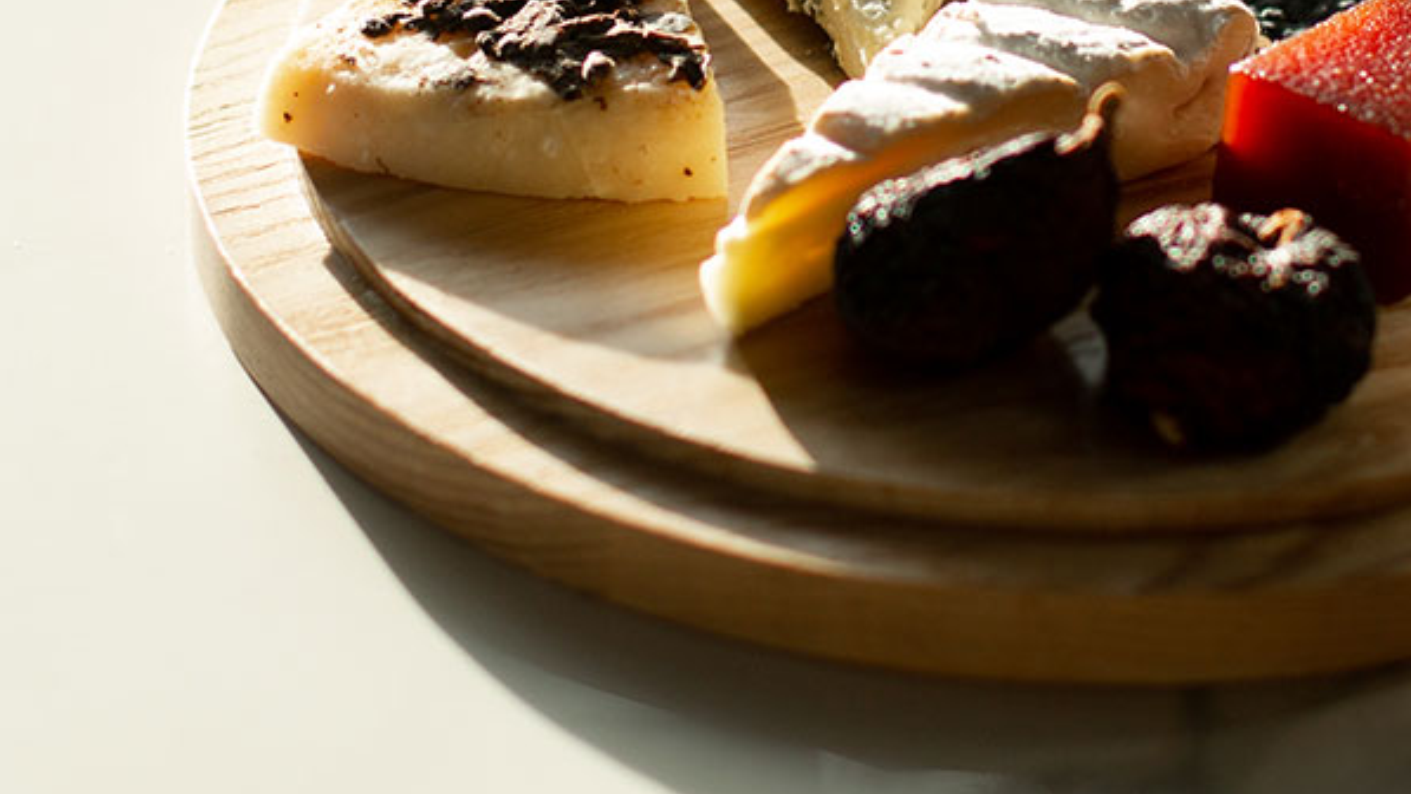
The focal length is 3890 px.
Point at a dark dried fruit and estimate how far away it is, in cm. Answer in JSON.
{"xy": [979, 246], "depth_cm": 54.4}
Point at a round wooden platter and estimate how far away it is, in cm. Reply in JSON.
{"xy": [1019, 461], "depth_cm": 53.9}
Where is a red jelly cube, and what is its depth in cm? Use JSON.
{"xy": [1388, 135], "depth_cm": 57.0}
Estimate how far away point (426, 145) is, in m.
0.60
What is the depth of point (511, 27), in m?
0.61
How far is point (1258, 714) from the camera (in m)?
0.52
